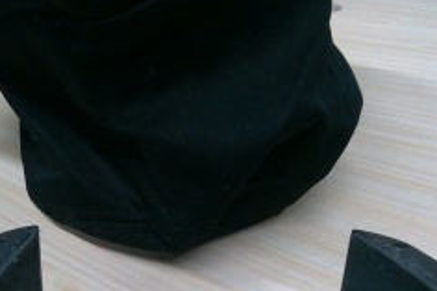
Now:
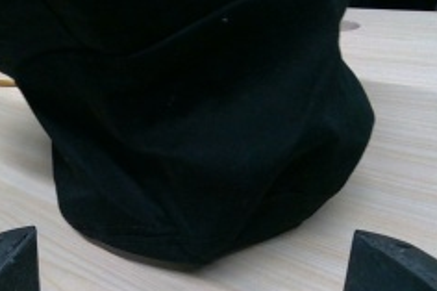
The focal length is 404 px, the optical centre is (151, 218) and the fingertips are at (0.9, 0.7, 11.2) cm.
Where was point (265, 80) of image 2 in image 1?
[252, 56]
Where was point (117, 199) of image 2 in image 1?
[89, 182]
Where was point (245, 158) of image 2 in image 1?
[228, 141]
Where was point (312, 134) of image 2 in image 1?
[300, 115]
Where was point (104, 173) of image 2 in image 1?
[75, 153]
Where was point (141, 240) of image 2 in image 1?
[115, 226]
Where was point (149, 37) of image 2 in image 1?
[124, 3]
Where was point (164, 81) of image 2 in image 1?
[141, 54]
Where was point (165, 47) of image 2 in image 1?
[143, 14]
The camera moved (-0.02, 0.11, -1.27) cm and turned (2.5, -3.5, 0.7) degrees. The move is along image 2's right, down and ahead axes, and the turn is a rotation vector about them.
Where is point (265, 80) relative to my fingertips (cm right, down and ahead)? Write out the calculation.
Same point in image 1: (252, 56)
Lens distortion: small
With the camera's turn undone = (252, 56) rotated by (-2.5, 3.5, -0.7) degrees = (275, 72)
Shift in x = 275 − 265 = 10 px
Pixels from centre = 275 − 151 = 124 px
Depth = (focal length × move right − pixels from centre × move ahead) / shift = (404 × (-0.02) − 124 × (-1.27)) / 10 = (-8.08 − (-157.48)) / 10 = 149.4 / 10 = 14.9 cm
Right of the camera = (x − centre x) × depth / focal length = (265 − 151) × 14.9 / 404 = 4.2 cm
Down from the camera = (y − centre y) × depth / focal length = (80 − 218) × 14.9 / 404 = -5.1 cm
From the fingertips = (right, down, depth) − fingertips = (4.2, -5.1, 14.9) − (0.9, 0.7, 11.2) = (3.3, -5.8, 3.7) cm
Between the fingers? no
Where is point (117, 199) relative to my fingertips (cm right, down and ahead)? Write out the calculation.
Same point in image 1: (89, 182)
Lens distortion: small
With the camera's turn undone = (89, 182) rotated by (-2.5, 3.5, -0.7) degrees = (114, 201)
Shift in x = 114 − 117 = -3 px, too small to triangulate
Estimated depth ≈ 18.3 cm
Right of the camera = (x − centre x) × depth / focal length = (117 − 151) × 18.3 / 404 = -1.5 cm
Down from the camera = (y − centre y) × depth / focal length = (199 − 218) × 18.3 / 404 = -0.9 cm
From the fingertips = (right, down, depth) − fingertips = (-1.5, -0.9, 18.3) − (0.9, 0.7, 11.2) = (-2.4, -1.6, 7.1) cm
Between the fingers? no
